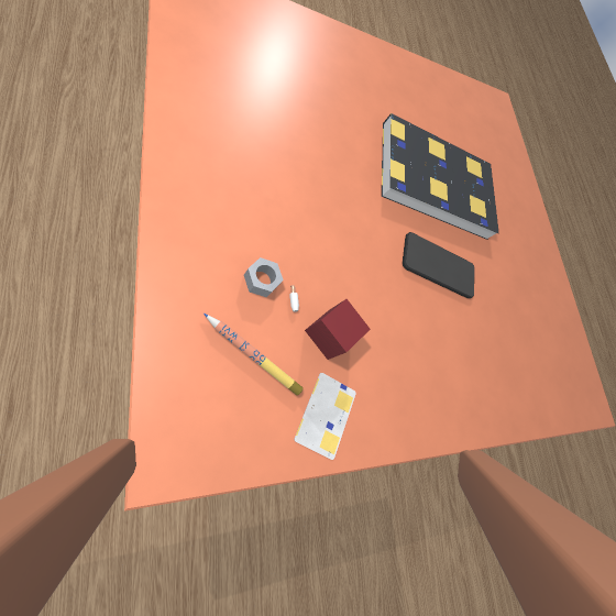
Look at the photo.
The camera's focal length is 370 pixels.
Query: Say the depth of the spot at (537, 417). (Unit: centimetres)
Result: 57.9 cm.
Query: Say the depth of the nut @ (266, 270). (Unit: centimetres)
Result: 44.8 cm.
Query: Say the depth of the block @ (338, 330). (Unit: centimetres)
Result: 41.9 cm.
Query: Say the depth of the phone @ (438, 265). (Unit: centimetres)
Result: 57.9 cm.
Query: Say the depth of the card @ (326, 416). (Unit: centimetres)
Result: 43.0 cm.
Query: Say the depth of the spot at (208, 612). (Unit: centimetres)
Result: 108.5 cm.
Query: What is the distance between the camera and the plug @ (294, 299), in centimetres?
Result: 45.0 cm.
